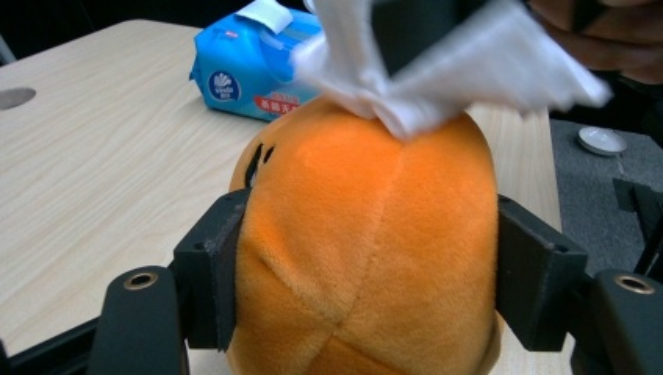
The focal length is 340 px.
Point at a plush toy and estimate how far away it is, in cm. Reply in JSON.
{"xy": [368, 227], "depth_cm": 6.9}
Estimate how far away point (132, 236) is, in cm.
21.7
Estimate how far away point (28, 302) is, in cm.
18.4
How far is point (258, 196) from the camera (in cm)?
8.3
